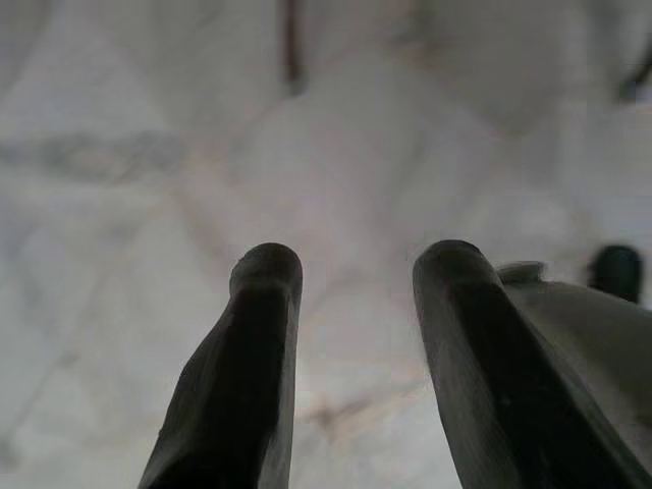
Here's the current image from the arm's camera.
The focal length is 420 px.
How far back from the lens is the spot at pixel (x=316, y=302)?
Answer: 60.9 cm.
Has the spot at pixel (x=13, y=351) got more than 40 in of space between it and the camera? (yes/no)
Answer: No.
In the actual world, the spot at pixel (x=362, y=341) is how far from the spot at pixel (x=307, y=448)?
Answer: 19.3 cm.
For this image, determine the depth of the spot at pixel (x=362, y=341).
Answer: 60.3 cm.
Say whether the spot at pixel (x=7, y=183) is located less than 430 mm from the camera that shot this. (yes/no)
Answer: No.
